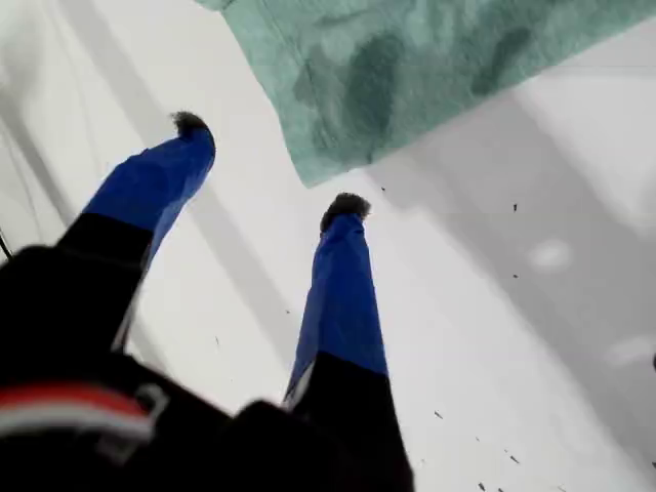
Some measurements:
Along the camera's viewing axis, the spot at (492,290) is 8 inches out.
From the viewpoint of this photo, the spot at (554,194) is 7 inches away.
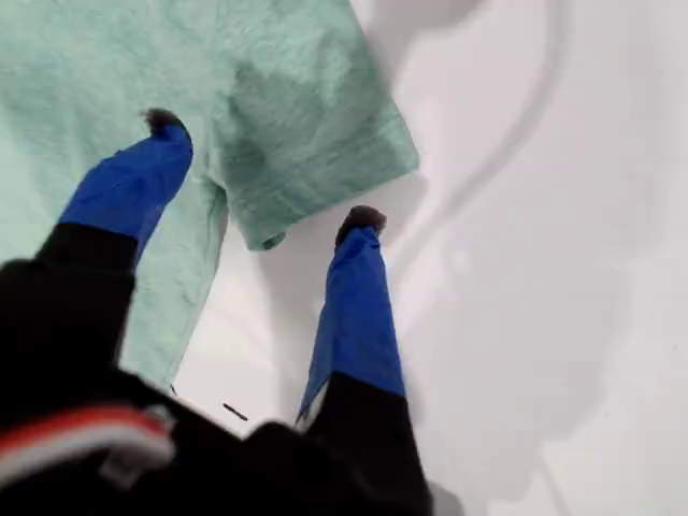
Along the camera's viewing axis, the spot at (445,484) is 11 inches out.
From the viewpoint of this photo, the spot at (498,323) is 9 inches away.
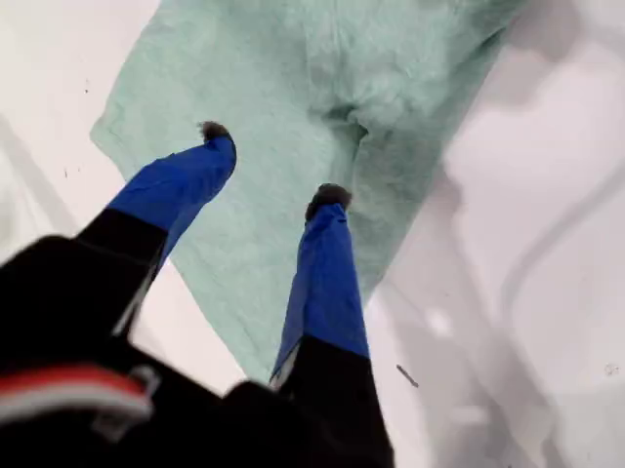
Along the camera's viewing axis, the spot at (461,290) is 10 inches out.
From the viewpoint of this photo, the spot at (602,437) is 10 inches away.
